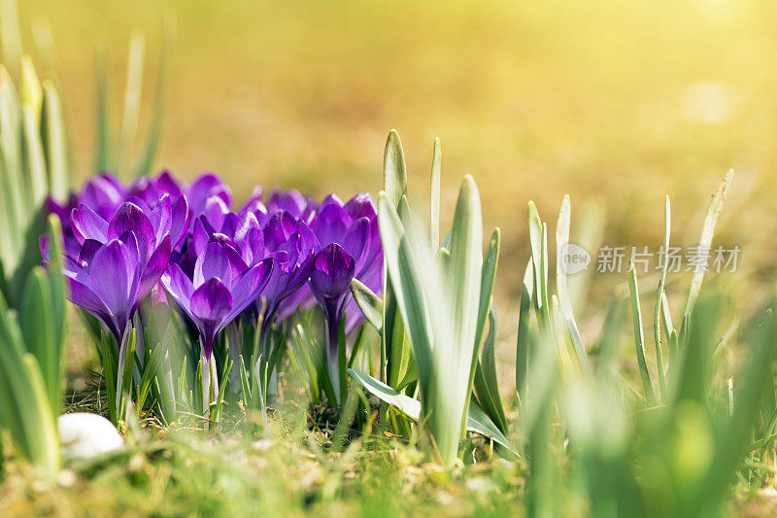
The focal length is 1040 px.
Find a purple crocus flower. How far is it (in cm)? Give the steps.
Pixel: (343, 259)
Endpoints: (335, 390), (353, 197)
Size in the image = sqrt((353 - 335)^2 + (390 - 197)^2) = 194 px
Actual size ≈ 8.6 cm
Distance from the camera = focal length * actual size / size in the image = 1040 * 8.6 / 194 = 46.1 cm
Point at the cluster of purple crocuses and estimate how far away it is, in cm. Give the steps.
Pixel: (217, 254)
Endpoints: (42, 248), (380, 262)
Size in the image = sqrt((380 - 42)^2 + (262 - 248)^2) = 338 px
Actual size ≈ 14.7 cm
Distance from the camera = focal length * actual size / size in the image = 1040 * 14.7 / 338 = 45.2 cm
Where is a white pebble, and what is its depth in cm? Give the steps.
Pixel: (86, 435)
Endpoints: (59, 431), (122, 440)
Size in the image = sqrt((122 - 59)^2 + (440 - 431)^2) = 64 px
Actual size ≈ 2.4 cm
Distance from the camera = focal length * actual size / size in the image = 1040 * 2.4 / 64 = 39.0 cm
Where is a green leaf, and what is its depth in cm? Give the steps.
Pixel: (467, 278)
Endpoints: (461, 426), (469, 177)
Size in the image = sqrt((469 - 461)^2 + (426 - 177)^2) = 249 px
Actual size ≈ 9.9 cm
Distance from the camera = focal length * actual size / size in the image = 1040 * 9.9 / 249 = 41.3 cm
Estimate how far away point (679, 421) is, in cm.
33.2
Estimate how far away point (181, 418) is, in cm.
45.4
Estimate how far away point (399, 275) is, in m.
0.415
